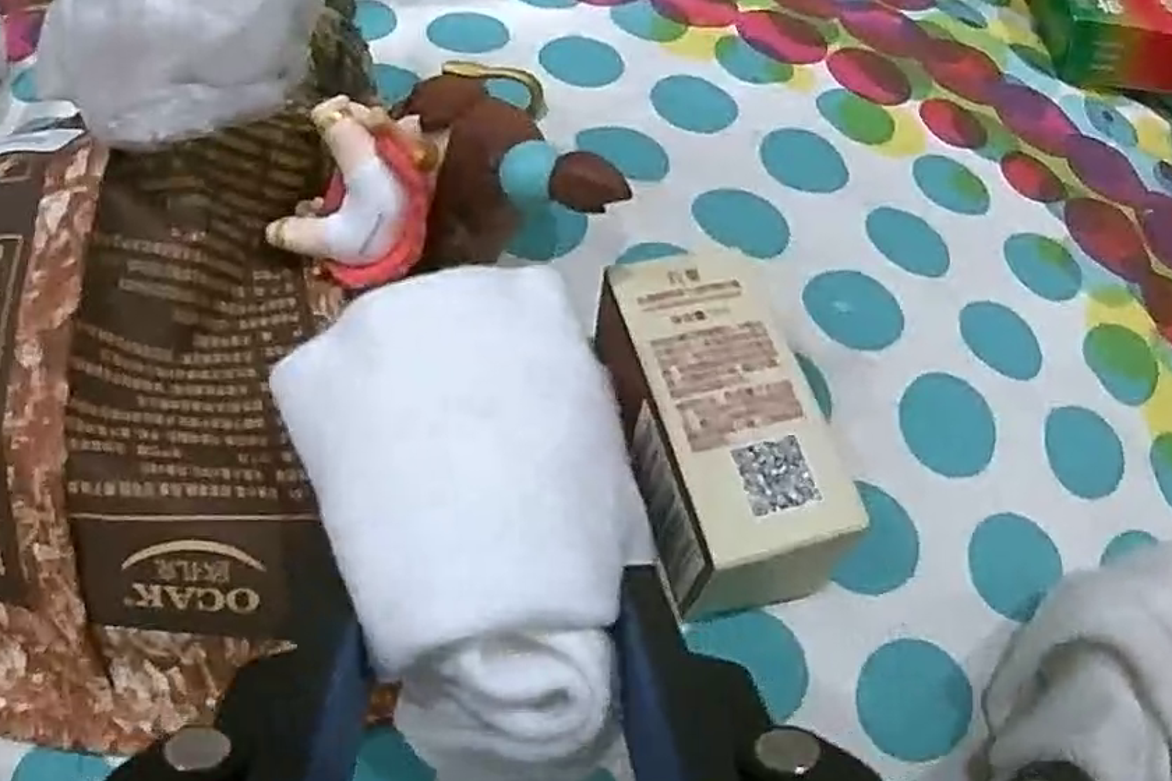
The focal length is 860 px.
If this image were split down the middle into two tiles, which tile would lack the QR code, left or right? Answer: left
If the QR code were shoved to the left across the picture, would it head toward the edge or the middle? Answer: the middle
